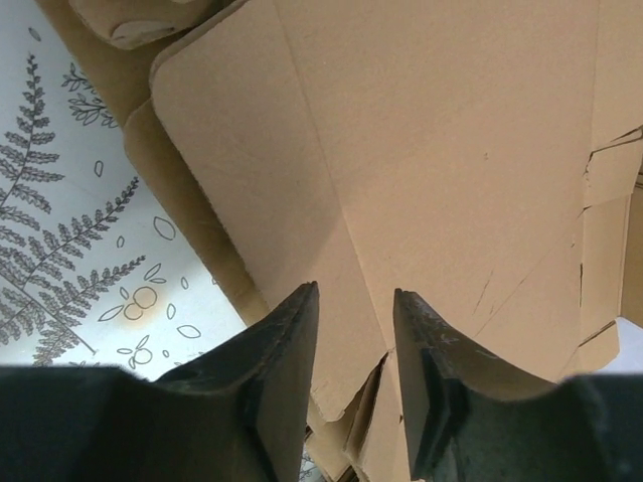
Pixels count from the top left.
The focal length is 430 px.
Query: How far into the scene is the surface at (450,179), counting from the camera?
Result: 9.0 inches
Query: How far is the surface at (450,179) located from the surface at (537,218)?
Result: 4.9 inches
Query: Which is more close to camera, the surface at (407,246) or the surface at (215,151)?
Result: the surface at (215,151)
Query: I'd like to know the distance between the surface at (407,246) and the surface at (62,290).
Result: 5.8 inches
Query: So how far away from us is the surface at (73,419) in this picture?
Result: 1.3 inches
